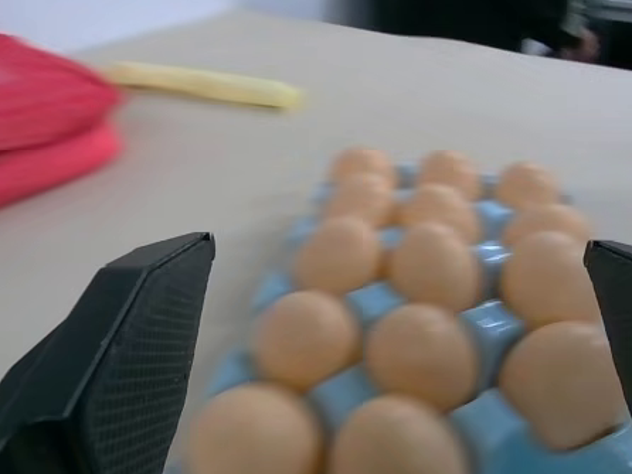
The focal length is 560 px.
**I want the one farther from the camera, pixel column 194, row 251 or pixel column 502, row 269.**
pixel column 502, row 269

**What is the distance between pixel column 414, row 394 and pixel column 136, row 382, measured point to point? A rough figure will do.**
126 millimetres

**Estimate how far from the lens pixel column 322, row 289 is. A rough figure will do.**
245 millimetres

